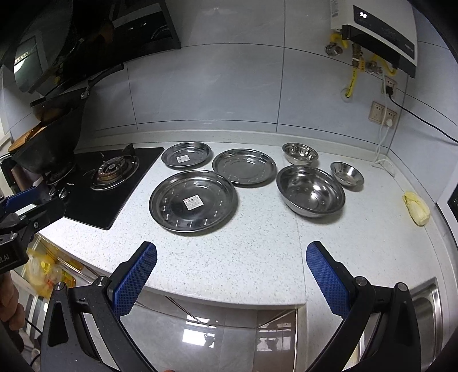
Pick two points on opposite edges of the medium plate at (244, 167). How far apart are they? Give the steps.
Actual size ≈ 18.6 cm
Edge pixels: (212, 167), (276, 167)
Size in the image = 276 − 212 = 64 px
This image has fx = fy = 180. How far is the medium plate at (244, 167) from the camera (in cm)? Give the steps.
Distance from the camera = focal length × actual size ÷ size in the image = 180 × 18.6 ÷ 64 = 52.3 cm
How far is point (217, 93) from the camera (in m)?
0.534
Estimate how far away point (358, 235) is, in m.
0.322
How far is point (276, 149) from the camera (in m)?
0.603
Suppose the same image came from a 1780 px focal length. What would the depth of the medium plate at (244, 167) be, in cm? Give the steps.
Distance from the camera = focal length × actual size ÷ size in the image = 1780 × 18.6 ÷ 64 = 517.3 cm
